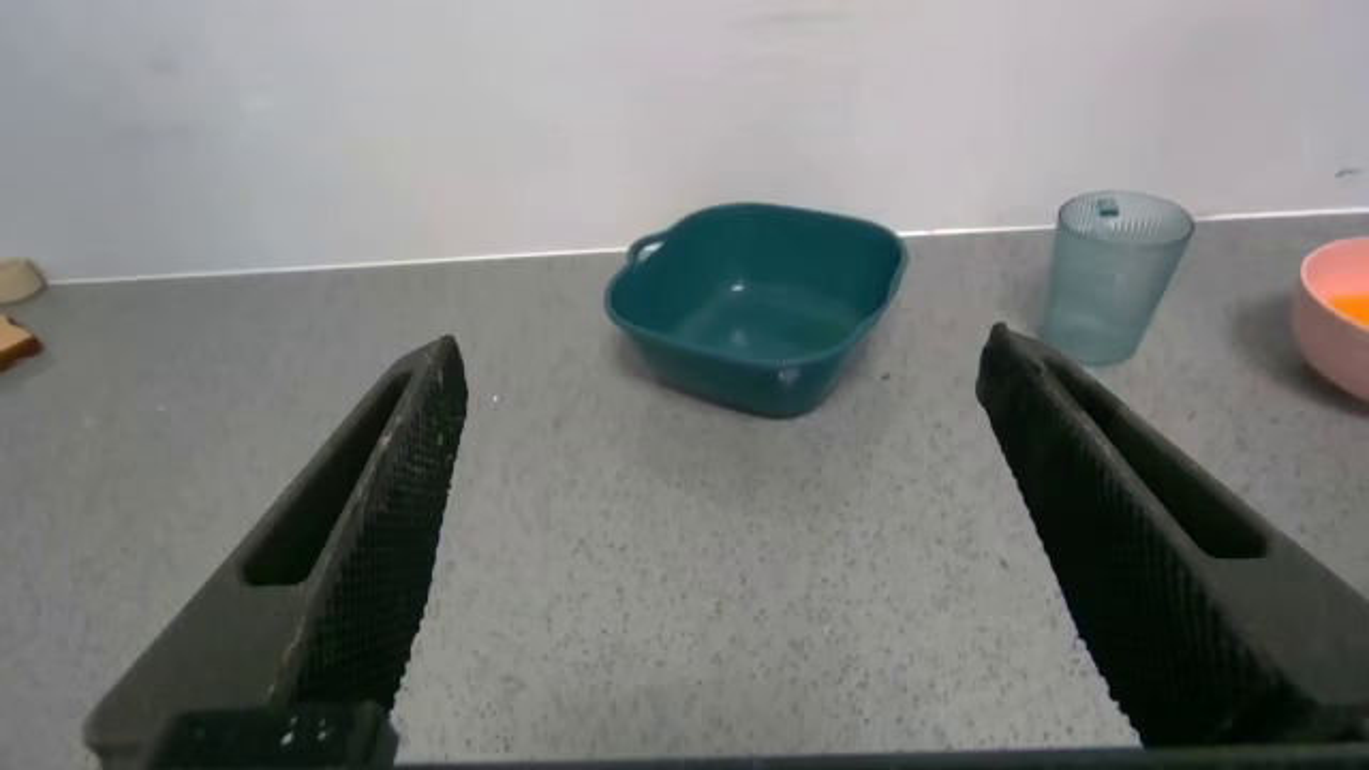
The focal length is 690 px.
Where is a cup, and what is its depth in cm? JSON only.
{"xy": [1115, 276], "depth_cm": 47.5}
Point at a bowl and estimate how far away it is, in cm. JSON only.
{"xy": [1335, 315], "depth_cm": 43.1}
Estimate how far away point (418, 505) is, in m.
0.097
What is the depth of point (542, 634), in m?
0.416
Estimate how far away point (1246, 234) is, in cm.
63.3
